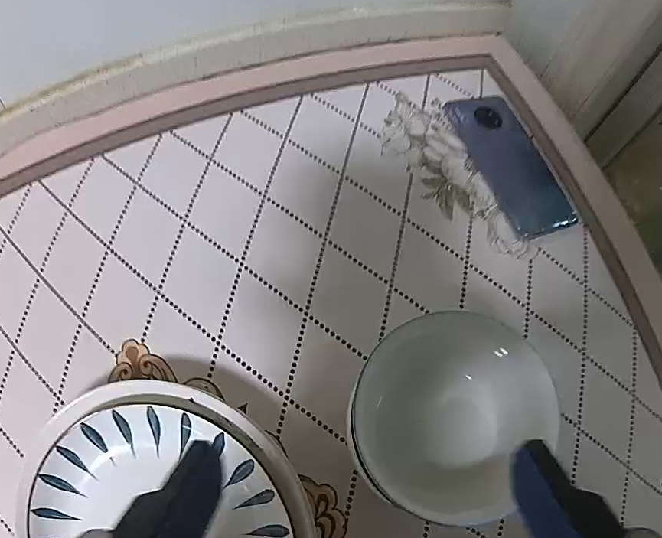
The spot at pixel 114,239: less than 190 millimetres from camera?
No.

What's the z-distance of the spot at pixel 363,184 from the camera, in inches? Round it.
The camera is 15 inches from the spot at pixel 363,184.

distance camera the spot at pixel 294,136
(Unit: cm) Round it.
Approximately 40 centimetres.

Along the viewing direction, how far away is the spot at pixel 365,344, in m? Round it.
It's about 0.33 metres away.

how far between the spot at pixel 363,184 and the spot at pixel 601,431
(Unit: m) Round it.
About 0.28 metres, straight-line.

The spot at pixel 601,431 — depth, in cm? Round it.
About 32 centimetres.

